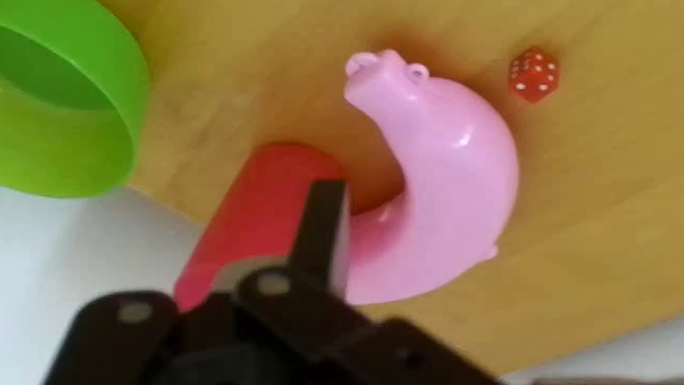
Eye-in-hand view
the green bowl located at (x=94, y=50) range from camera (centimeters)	33.0
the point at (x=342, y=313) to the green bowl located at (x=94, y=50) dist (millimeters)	255
